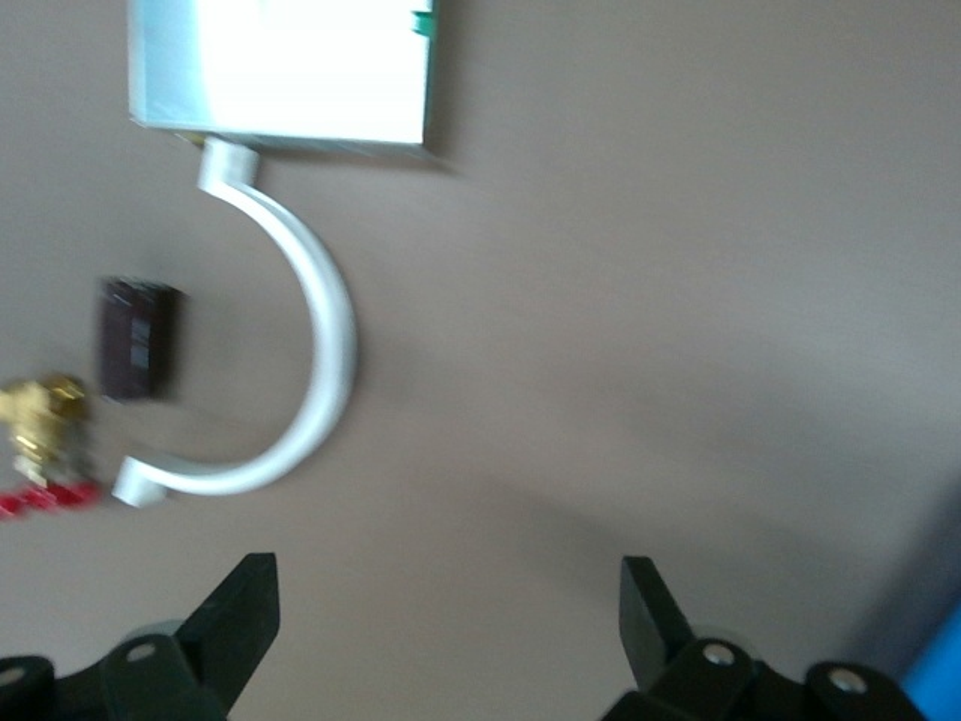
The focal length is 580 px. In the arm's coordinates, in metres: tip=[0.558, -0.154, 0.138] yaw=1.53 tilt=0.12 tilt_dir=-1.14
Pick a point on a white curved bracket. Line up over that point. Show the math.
White curved bracket: pixel (228, 168)
Going straight down, the gripper lands at: (495, 446)
Gap right in the image ~ -0.124 m
Gap up in the image ~ 0.142 m
Image right, in the arm's axes = (cos(yaw), sin(yaw)) = (cos(1.53), sin(1.53)) = (0.041, 0.999)
Image up, in the arm's axes = (-sin(yaw), cos(yaw)) = (-0.999, 0.041)
Move = gap right * image right + gap up * image up = -0.124 * (0.041, 0.999) + 0.142 * (-0.999, 0.041) = (-0.147, -0.118) m
Goal = tip + move = (0.558, -0.154) + (-0.147, -0.118) = (0.411, -0.272) m
Length of the move = sqrt((-0.147)**2 + (-0.118)**2) = 0.189 m
Lined up already (within 0.02 m)? 0.189 >= 0.02, so no
